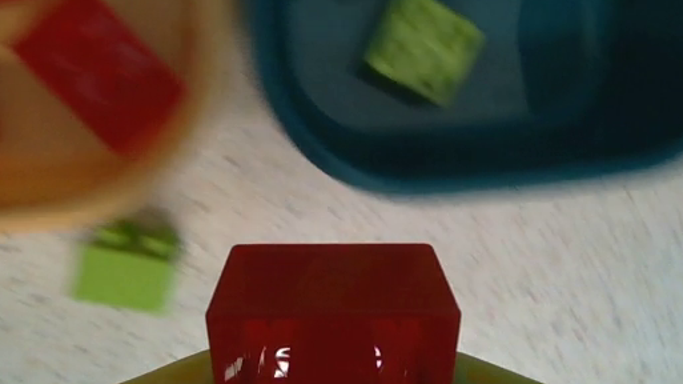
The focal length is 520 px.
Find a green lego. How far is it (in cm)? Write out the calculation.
Position in the image: (426, 47)
Edge pixels: (403, 85), (446, 7)
Apparent span = sqrt((446 - 403)^2 + (85 - 7)^2) = 89 px
Actual span: about 3.2 cm
Depth = focal length * actual span / apparent span = 520 * 3.2 / 89 = 18.7 cm
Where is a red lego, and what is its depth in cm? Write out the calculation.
Position in the image: (334, 338)
Edge pixels: (215, 377), (452, 377)
Apparent span = 452 - 215 = 237 px
Actual span: about 3.0 cm
Depth = focal length * actual span / apparent span = 520 * 3.0 / 237 = 6.6 cm
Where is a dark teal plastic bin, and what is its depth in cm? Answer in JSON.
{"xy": [615, 16], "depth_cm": 21.2}
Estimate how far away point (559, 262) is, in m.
0.232
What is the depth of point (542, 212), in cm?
22.8
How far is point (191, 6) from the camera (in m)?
0.190
